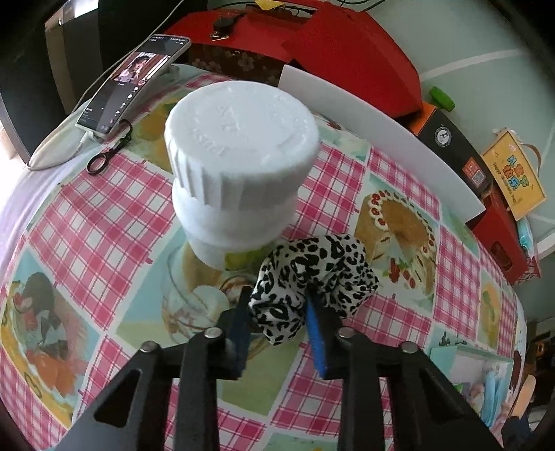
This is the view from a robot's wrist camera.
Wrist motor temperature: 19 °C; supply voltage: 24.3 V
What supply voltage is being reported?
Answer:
The supply voltage is 24.3 V.
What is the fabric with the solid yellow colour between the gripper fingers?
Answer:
It's black and white with spots, not solid yellow.
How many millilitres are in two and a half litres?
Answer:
2,500 millilitres
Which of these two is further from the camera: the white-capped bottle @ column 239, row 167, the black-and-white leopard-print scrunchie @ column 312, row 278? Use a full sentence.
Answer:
Of the two, the white-capped bottle @ column 239, row 167 and the black-and-white leopard-print scrunchie @ column 312, row 278, the farther is the black-and-white leopard-print scrunchie.
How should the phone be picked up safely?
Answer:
Grip it gently by its side edges, without pressing on the screen or tugging the cable beside it.
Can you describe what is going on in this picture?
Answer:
A black gripper is reaching toward a spotted piece of fabric on a table with a patterned, checked covering. A white container with a ridged lid stands just behind the fabric, and a phone lies near the table's edge. Red and other colourful items are in the background.
